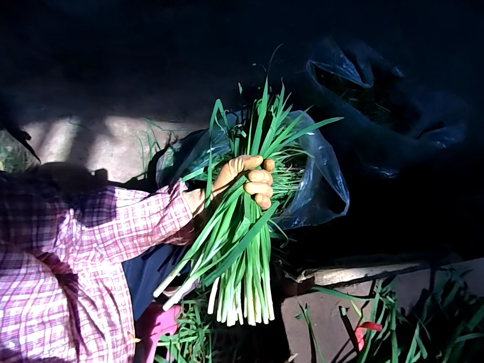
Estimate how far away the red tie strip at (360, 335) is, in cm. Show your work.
Endpoints: (358, 348), (381, 325)
Actual size ≈ 5.6 cm
Apparent size = √((381 − 358)² + (348 − 325)²) = 33 px
Focal length ≈ 230 px
Depth = focal length × actual size / apparent size = 230 × 5.6 / 33 = 39.0 cm
